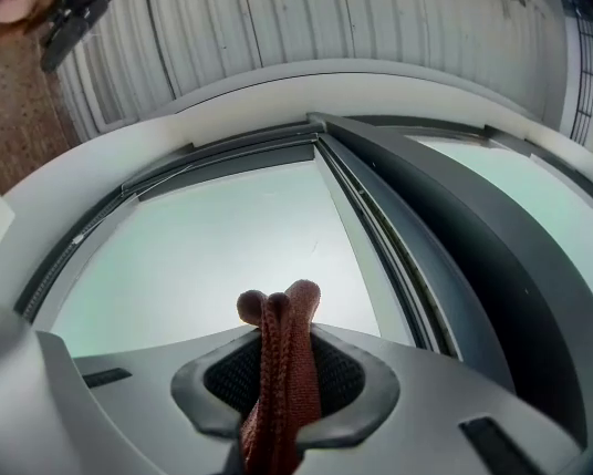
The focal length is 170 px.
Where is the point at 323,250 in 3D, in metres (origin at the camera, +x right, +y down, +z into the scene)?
(0.038, 0.019, 0.235)

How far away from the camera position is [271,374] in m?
0.070

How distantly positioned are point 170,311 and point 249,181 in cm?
40.0

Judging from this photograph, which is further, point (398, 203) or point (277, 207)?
point (277, 207)

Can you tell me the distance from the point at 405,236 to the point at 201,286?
0.250m

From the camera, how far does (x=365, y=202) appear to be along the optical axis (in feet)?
0.588

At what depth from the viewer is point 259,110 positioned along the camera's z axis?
97.7cm

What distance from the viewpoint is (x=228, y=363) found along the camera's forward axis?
5.9 cm

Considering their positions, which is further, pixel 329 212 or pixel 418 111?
pixel 418 111

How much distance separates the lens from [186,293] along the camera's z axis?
0.677 ft

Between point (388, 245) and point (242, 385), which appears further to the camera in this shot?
point (388, 245)

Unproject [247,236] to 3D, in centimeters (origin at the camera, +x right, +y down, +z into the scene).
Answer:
(-8.6, -0.2, 28.3)

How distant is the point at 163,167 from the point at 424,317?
75.1 cm

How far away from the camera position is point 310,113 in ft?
3.057

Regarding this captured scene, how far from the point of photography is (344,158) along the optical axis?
24.8 cm

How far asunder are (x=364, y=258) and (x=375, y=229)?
41 mm

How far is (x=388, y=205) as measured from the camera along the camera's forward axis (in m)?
0.144

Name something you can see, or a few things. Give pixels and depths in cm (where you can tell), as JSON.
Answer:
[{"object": "glass", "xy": [215, 258]}, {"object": "cloth", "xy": [281, 370], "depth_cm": 7.0}]
